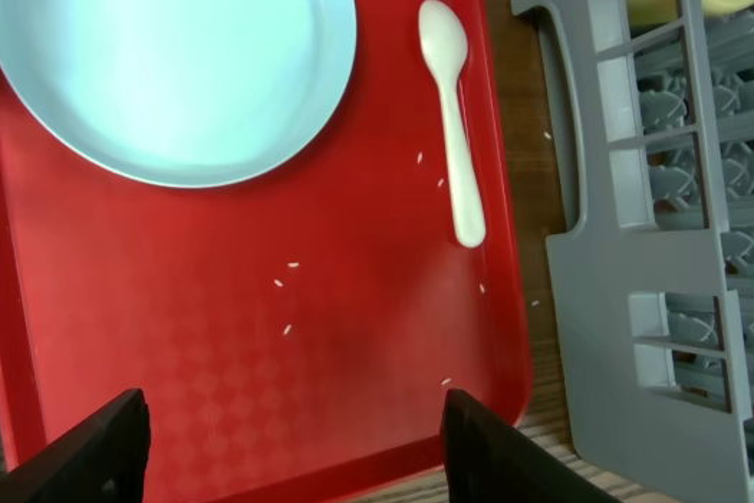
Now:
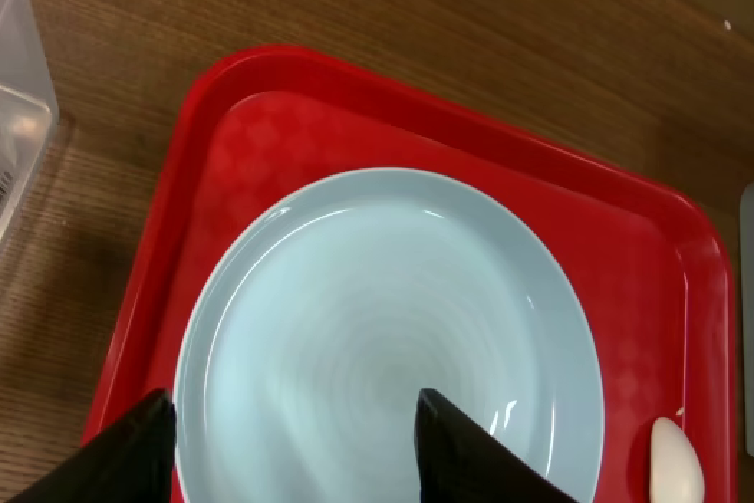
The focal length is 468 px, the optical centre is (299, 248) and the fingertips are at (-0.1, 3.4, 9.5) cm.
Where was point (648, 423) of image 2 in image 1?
[418, 5]
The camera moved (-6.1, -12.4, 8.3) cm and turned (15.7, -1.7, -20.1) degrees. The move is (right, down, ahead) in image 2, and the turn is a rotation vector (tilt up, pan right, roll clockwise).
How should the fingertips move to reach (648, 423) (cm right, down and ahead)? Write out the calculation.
In image 1: (418, 5)
Lens distortion: small
With the camera's turn undone = (418, 5) rotated by (-15.7, 1.7, 20.1) degrees = (472, 199)
Shift in y = 199 − 423 = -224 px
Pixels from centre = 199 − 248 = -49 px
Depth = (focal length × move down − pixels from centre × move ahead) ÷ shift = (468 × (-12.4) − (-49) × 8.3) ÷ (-224) = (-5803.2 − (-406.7)) ÷ (-224) = -5396.5 ÷ (-224) = 24.1 cm
Right of the camera ≈ 18.3 cm
Down from the camera ≈ 9.1 cm
From the fingertips = (right, down, depth) − fingertips = (18.3, 9.1, 24.1) − (-0.1, 3.4, 9.5) = (18.4, 5.7, 14.6) cm
Between the fingers? no
